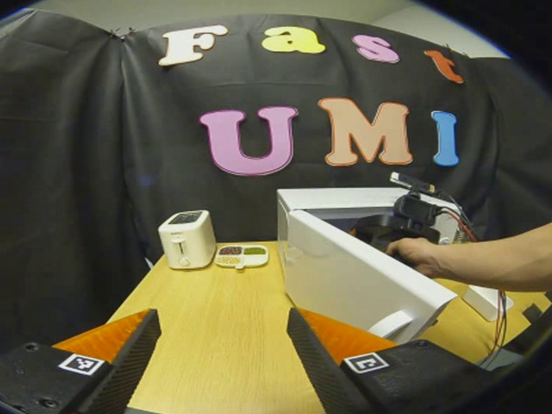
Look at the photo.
Camera-to-small dish @ [240, 256] range?
Answer: 29 in
Can you tell how far the surface at [276, 160] is from the camera?
Answer: 32 in
I want the depth gap: how far behind the table @ [216, 325] is the surface at [149, 107]?
Answer: 10 in
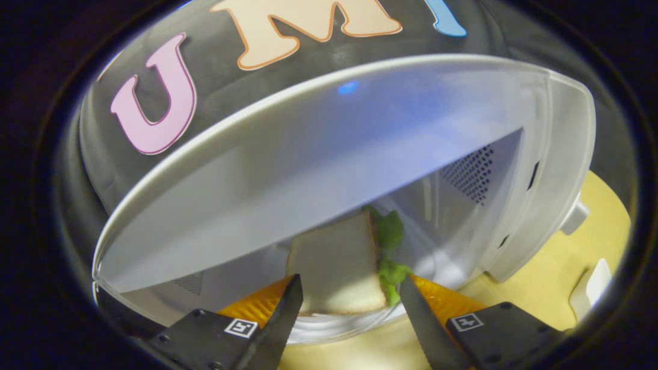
Camera-to-surface at [406, 281] range?
Answer: 5 in
Can you tell how far the surface at [227, 316] is from the camera?
Answer: 3 in
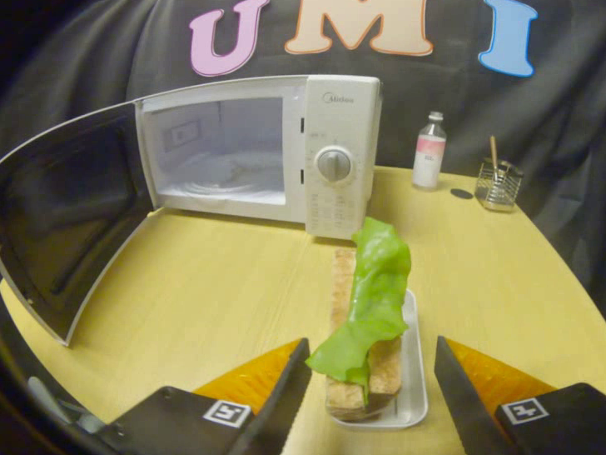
Camera-to-bottle @ [429, 150] range?
Answer: 20 in
Can you tell how far the surface at [558, 162] is from the camera?
Answer: 20 in
